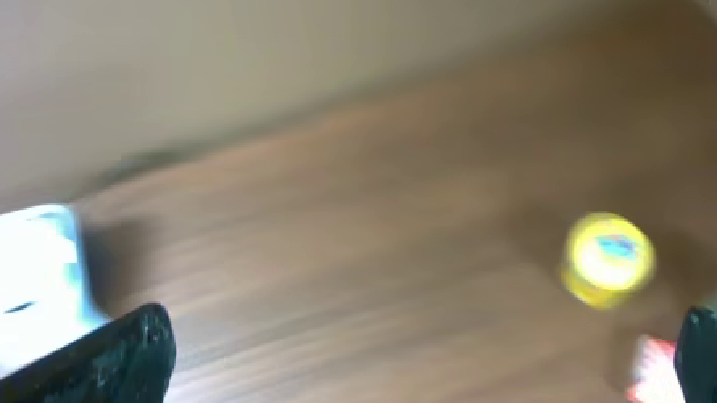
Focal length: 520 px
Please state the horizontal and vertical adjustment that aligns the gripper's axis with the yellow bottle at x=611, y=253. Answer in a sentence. The sideways and vertical offset from the gripper's axis to the yellow bottle at x=611, y=253 is 14.6 cm right and 18.4 cm down.
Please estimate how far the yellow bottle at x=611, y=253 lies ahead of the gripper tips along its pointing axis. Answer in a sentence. The along-axis distance from the fingertips to the yellow bottle at x=611, y=253 works out to 26.8 cm.
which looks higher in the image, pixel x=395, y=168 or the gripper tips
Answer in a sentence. Pixel x=395, y=168 is higher in the image.
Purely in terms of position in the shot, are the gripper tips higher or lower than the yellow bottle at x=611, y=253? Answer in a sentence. In the shot, the gripper tips appear lower than the yellow bottle at x=611, y=253.
